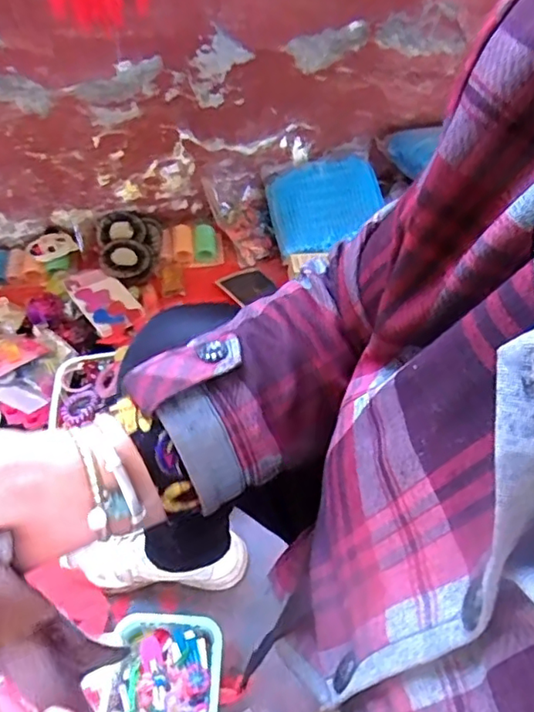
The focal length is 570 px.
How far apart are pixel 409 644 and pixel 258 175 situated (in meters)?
1.06

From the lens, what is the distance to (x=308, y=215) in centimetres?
114.4

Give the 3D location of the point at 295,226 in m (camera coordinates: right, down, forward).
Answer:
(0.058, -0.260, 1.141)

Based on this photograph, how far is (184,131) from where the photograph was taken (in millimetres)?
1030

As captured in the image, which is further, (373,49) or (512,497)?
(373,49)

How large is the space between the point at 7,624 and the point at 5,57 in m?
0.85

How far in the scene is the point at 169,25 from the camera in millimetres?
870

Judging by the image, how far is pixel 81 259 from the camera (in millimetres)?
1104

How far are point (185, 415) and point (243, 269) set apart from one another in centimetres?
86.6

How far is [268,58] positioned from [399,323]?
2.879 feet

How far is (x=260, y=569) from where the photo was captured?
775 millimetres

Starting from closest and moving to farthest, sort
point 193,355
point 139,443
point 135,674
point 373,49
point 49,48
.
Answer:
point 139,443, point 193,355, point 135,674, point 49,48, point 373,49

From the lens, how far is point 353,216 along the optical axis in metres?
1.15

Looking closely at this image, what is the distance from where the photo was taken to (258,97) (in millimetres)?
1022

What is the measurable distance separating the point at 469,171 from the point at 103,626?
0.71 meters

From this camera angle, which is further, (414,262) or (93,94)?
(93,94)

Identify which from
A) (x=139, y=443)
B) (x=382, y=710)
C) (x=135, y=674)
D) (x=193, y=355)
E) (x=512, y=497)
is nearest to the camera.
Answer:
(x=512, y=497)

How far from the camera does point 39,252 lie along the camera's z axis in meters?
1.06

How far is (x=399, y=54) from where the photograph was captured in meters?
1.07

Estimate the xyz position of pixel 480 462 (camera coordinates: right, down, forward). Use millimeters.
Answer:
(76, 38, 203)

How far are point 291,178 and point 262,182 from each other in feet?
0.19

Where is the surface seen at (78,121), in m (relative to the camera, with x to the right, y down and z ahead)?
(-0.321, -0.398, 0.965)
